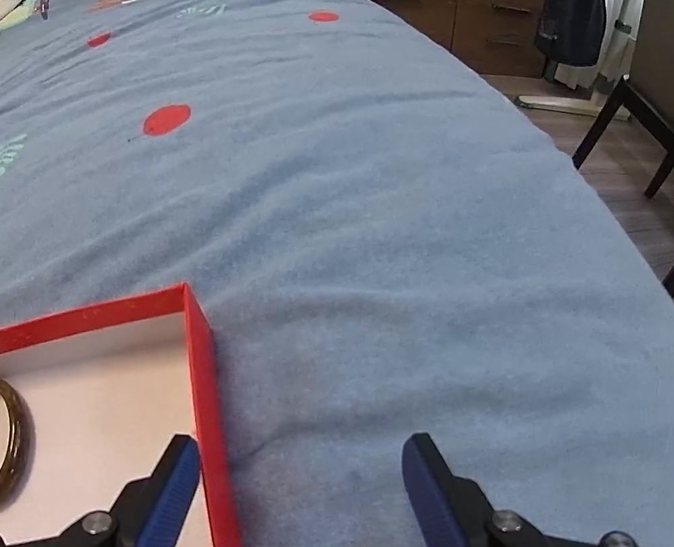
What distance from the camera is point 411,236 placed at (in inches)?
8.60

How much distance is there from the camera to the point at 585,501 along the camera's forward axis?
133mm

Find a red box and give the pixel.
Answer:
[204, 351]

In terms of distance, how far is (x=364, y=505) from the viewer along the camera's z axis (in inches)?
5.30

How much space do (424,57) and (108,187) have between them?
349 mm

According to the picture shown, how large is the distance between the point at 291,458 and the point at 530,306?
0.137 metres

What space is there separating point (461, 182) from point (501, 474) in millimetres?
177

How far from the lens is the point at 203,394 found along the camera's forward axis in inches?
5.46

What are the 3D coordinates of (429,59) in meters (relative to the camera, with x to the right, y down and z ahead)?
(0.105, -0.241, 0.408)

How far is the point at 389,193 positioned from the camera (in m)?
0.241

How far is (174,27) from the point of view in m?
0.487

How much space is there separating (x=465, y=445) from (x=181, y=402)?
0.122 meters

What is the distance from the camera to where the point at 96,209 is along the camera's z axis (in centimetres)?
24.5

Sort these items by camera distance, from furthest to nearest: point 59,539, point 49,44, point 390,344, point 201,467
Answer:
point 49,44 > point 390,344 > point 201,467 > point 59,539

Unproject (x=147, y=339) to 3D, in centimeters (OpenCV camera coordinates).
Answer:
(-8.6, 2.8, 17.1)

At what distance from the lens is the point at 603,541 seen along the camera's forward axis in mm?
60

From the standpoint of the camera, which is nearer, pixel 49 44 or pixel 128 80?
pixel 128 80

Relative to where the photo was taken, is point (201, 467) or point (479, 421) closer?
point (201, 467)
